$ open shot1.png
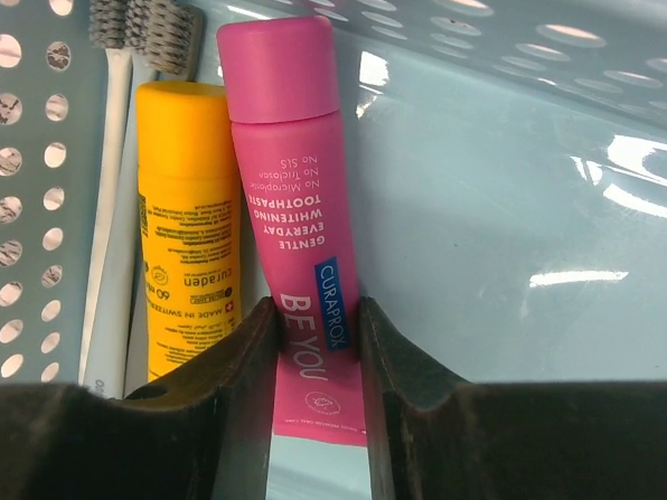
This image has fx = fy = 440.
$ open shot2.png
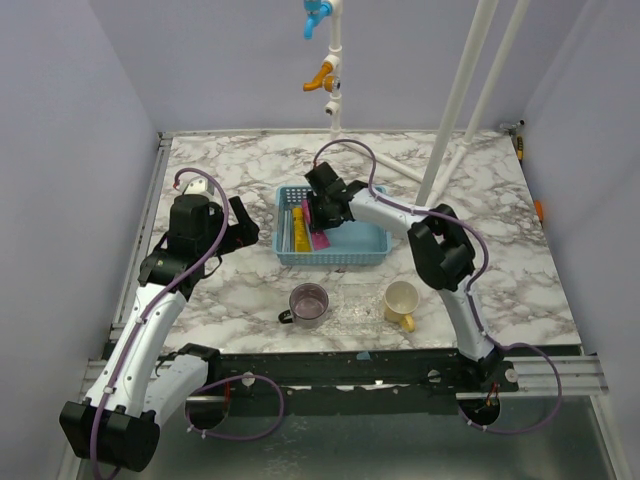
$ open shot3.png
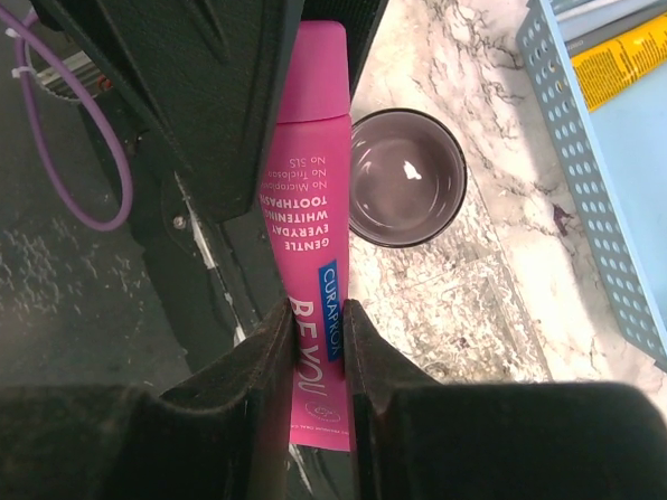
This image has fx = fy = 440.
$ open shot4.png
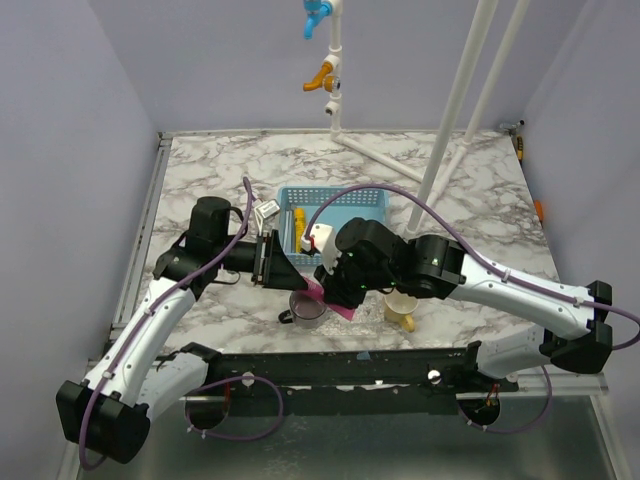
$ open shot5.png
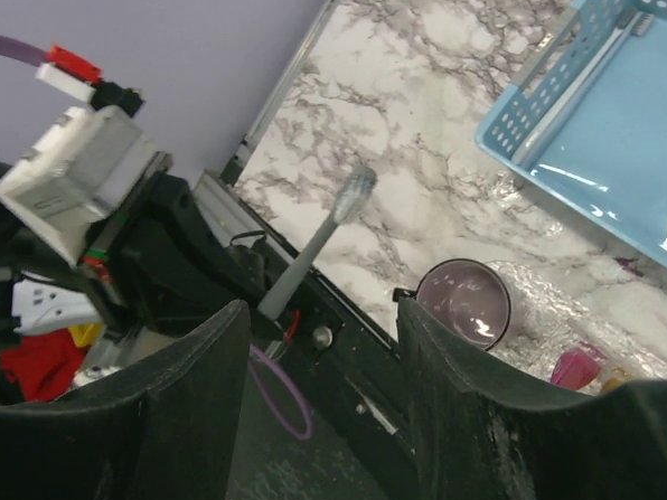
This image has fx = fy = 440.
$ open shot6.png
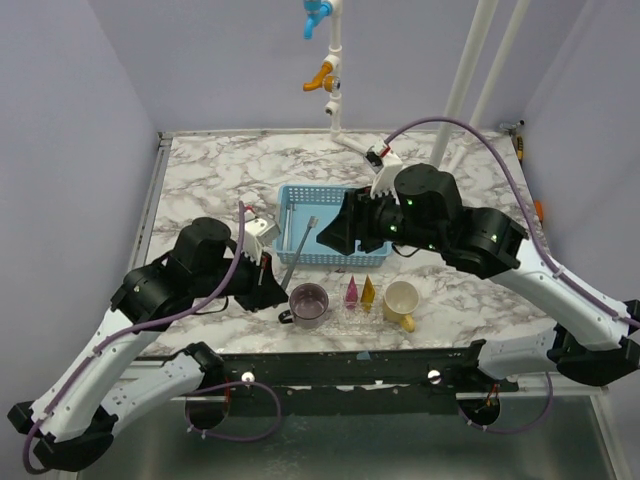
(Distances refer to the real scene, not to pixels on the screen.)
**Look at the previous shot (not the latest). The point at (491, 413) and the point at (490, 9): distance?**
About 22.9 inches

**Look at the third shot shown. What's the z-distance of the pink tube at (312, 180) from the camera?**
About 4.3 inches

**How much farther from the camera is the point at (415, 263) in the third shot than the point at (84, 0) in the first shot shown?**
10.0 inches

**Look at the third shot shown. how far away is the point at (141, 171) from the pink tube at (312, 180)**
About 13.2 inches

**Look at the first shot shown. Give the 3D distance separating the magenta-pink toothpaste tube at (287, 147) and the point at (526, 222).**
About 3.0 inches

